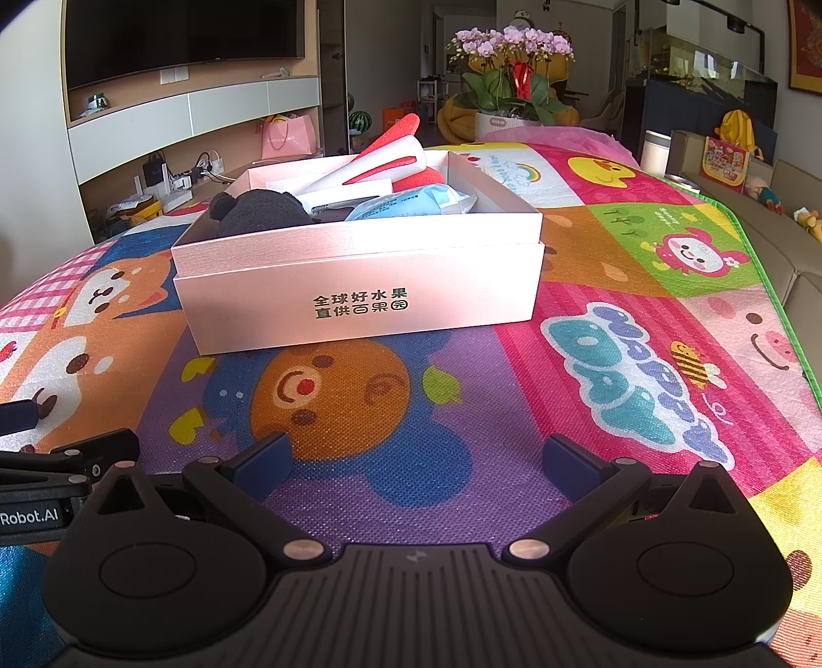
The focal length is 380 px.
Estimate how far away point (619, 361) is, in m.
0.197
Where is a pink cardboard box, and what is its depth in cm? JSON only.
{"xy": [360, 288], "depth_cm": 18.7}
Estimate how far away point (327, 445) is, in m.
0.155
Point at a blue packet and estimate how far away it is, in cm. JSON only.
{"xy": [406, 203], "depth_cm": 19.7}
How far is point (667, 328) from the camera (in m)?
0.245
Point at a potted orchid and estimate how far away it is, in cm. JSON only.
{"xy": [514, 77], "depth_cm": 94.8}
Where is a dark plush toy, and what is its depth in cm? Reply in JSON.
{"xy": [260, 211], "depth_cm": 20.5}
